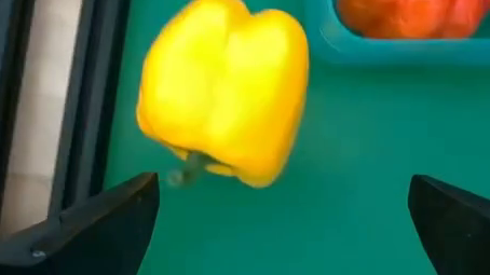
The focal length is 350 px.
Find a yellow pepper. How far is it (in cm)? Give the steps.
Position in the image: (227, 62)
Edge pixels: (141, 78), (303, 102)
Apparent size = sqrt((303 - 141)^2 + (102 - 78)^2) = 164 px
True size ≈ 6.0 cm
Distance = focal length * true size / apparent size = 350 * 6.0 / 164 = 12.8 cm
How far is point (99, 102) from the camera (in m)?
0.188
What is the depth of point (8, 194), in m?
0.197
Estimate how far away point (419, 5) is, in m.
0.154
